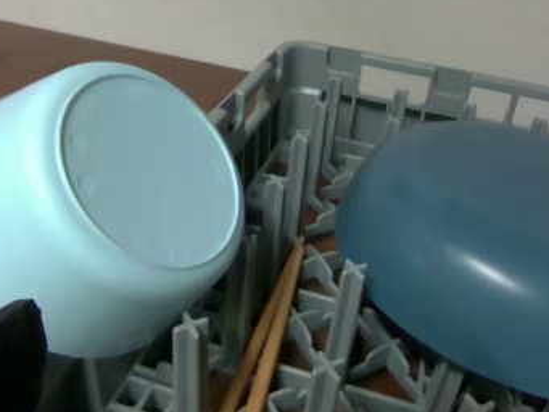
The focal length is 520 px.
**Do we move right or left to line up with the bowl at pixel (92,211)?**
left

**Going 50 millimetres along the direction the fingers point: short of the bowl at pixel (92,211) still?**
yes

